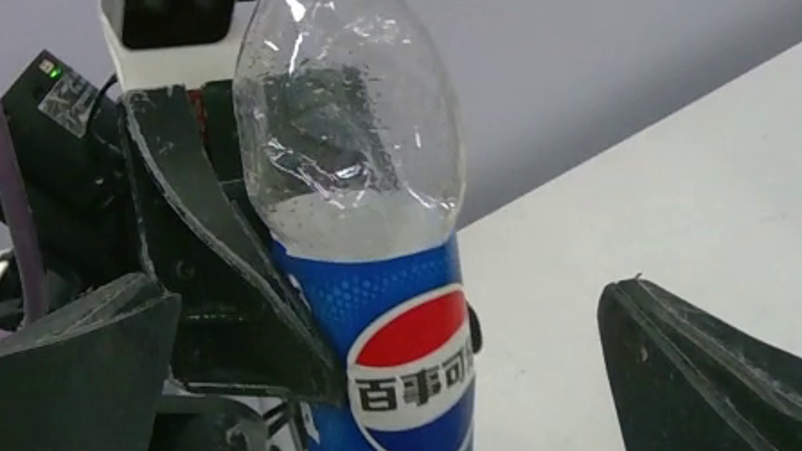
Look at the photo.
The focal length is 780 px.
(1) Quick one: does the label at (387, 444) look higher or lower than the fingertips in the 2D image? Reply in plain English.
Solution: In the 2D image, the label at (387, 444) appears lower than the fingertips.
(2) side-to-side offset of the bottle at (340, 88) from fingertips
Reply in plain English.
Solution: I'd say 0.011 m to the left.
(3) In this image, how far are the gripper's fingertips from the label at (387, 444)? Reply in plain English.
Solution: The fingertips are 0.080 m from the label at (387, 444).
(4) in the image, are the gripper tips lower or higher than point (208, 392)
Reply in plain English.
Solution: In the image, the gripper tips appear higher than point (208, 392).
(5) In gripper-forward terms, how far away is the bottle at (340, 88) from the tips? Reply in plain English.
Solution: Approx. 0.061 m.
